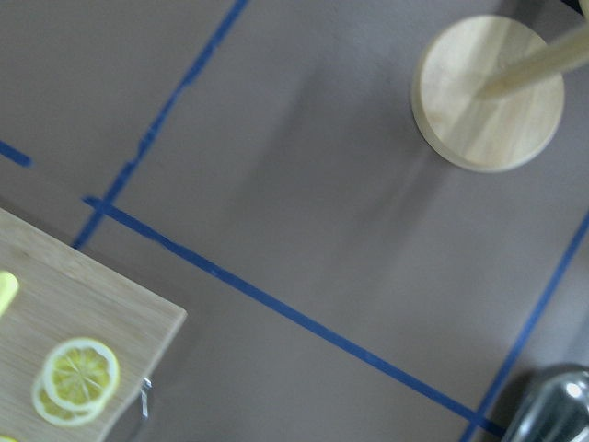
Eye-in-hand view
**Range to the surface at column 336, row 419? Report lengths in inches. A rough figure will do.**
15 inches

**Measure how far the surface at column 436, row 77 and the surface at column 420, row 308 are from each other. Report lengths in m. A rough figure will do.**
0.22 meters

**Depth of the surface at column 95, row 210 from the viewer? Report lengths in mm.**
371 millimeters

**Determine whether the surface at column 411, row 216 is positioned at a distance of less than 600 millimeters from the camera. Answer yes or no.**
Yes

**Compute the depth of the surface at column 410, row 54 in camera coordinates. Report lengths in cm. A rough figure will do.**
41 centimeters

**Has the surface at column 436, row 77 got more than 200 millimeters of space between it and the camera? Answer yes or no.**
Yes

